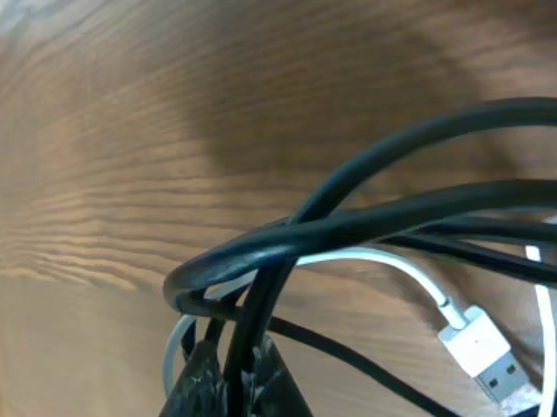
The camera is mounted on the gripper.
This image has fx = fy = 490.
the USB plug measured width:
0.017 m
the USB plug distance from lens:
0.172 m
